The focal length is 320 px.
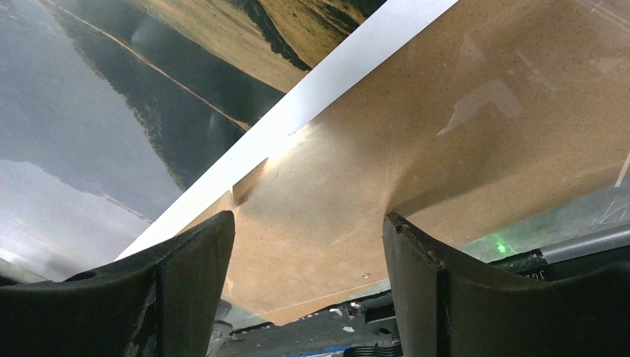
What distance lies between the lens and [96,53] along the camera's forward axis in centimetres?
10.5

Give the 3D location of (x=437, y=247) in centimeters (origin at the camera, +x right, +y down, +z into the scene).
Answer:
(3.5, 2.1, 9.6)

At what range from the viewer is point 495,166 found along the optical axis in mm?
123

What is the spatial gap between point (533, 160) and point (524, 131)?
0.050ft

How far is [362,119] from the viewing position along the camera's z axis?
0.114 m

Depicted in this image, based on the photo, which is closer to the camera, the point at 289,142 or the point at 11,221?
the point at 289,142

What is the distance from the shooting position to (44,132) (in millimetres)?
131

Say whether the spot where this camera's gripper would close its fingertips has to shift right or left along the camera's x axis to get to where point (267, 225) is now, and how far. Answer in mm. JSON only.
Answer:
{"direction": "left", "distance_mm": 21}

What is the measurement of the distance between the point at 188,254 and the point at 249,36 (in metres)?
0.068

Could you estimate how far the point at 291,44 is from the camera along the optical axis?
9.7 centimetres

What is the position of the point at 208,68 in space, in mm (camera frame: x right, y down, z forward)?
(-37, -35, 105)

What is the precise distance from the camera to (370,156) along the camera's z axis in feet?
0.411

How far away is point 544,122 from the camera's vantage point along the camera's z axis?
108 mm

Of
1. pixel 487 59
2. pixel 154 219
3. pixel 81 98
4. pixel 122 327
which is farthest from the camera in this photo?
pixel 154 219

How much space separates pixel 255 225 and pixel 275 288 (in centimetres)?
6.4

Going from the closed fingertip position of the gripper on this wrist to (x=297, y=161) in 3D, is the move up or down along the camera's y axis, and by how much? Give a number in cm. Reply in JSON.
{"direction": "up", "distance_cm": 2.5}

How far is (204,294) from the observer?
10.9 centimetres

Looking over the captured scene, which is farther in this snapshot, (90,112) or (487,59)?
(90,112)

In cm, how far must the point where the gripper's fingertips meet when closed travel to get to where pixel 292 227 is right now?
1.6

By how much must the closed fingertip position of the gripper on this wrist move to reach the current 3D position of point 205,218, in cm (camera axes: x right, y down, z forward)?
(-5.2, 0.2, 1.2)

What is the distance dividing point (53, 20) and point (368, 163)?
11.4cm

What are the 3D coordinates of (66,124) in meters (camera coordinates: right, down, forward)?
(-0.102, -0.021, 0.127)

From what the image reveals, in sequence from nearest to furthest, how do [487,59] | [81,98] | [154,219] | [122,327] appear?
[122,327] → [487,59] → [81,98] → [154,219]

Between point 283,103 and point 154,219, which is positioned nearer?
point 283,103

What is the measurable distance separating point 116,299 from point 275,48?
0.253 ft

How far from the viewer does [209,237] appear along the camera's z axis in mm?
115
